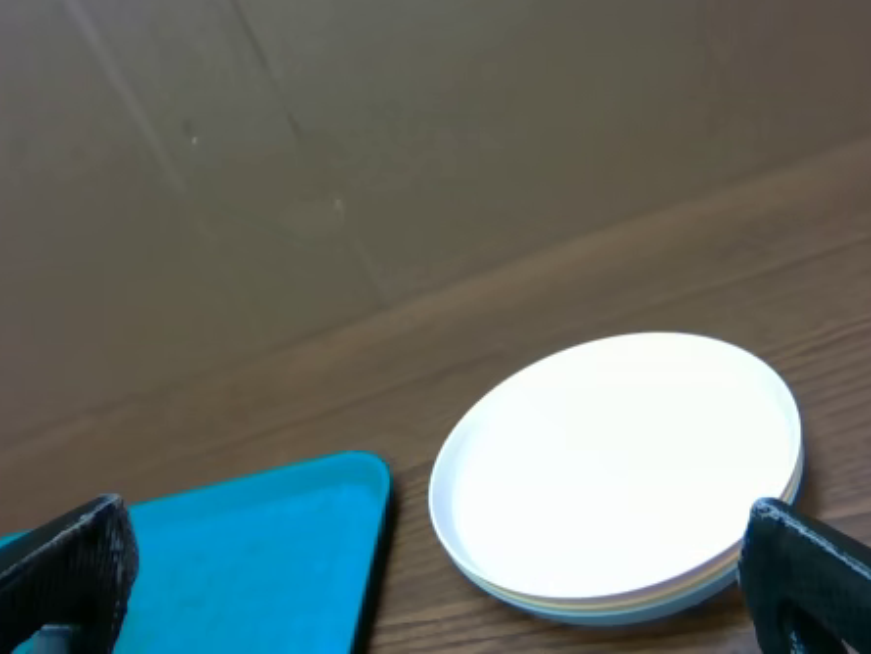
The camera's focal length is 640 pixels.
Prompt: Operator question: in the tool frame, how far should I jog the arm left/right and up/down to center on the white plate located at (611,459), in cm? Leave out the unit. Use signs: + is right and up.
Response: 9, -15

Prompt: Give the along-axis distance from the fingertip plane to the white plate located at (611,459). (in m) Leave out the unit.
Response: 0.20

